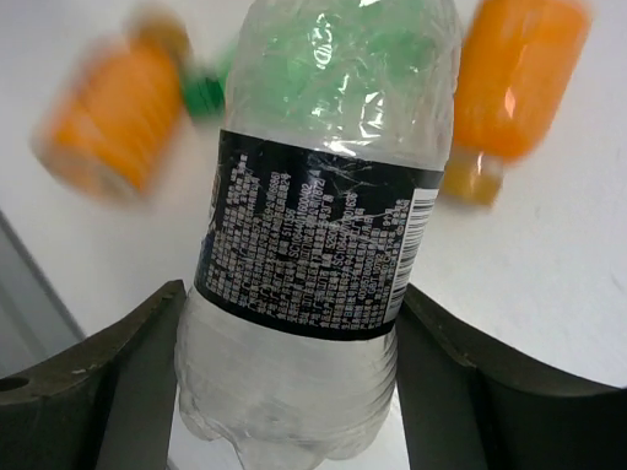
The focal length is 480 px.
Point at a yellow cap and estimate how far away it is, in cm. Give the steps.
Pixel: (474, 172)
Edge pixels: (467, 203), (478, 152)
Apparent size = √((478 - 467)² + (203 - 152)²) = 52 px
Physical size ≈ 2.9 cm
Distance = focal length · physical size / apparent size = 480 · 2.9 / 52 = 26.8 cm
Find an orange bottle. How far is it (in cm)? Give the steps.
Pixel: (103, 140)
Edge pixels: (78, 82), (175, 124)
Apparent size = √((175 - 78)² + (124 - 82)²) = 106 px
Physical size ≈ 5.7 cm
Distance = focal length · physical size / apparent size = 480 · 5.7 / 106 = 25.8 cm
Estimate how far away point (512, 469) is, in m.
0.06
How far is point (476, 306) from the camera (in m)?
0.29
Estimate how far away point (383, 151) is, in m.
0.10
